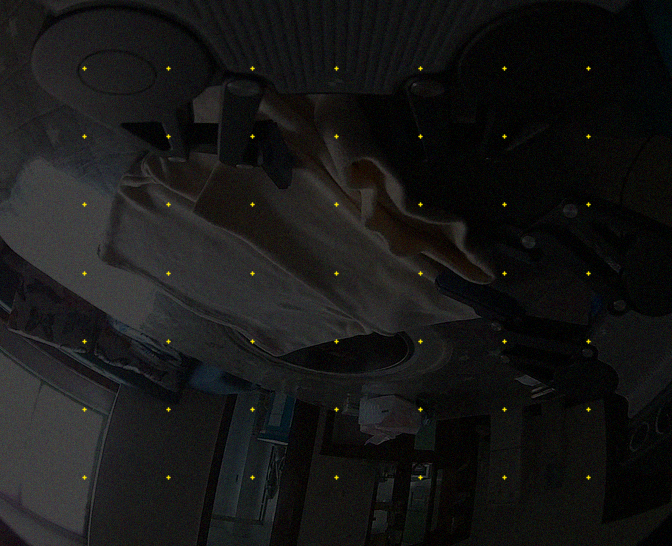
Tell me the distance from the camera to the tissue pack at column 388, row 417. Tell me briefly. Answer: Roughly 1.8 feet.
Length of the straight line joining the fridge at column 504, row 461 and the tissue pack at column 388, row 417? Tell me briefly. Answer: 12.9 feet or so.
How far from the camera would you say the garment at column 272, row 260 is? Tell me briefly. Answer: Approximately 0.7 feet.
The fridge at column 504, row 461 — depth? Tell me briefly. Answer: Close to 9.6 feet.
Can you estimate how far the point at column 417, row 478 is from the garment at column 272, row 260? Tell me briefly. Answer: Around 15.9 feet, point to point.
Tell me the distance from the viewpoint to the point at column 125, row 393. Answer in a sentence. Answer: I'd say 5.1 feet.
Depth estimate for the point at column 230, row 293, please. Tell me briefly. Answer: Roughly 1.0 feet from the viewpoint.
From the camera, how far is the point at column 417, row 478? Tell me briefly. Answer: Depth: 11.7 feet.
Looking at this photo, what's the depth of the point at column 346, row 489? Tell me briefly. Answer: Approximately 7.4 feet.
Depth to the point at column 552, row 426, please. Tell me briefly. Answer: Close to 9.7 feet.
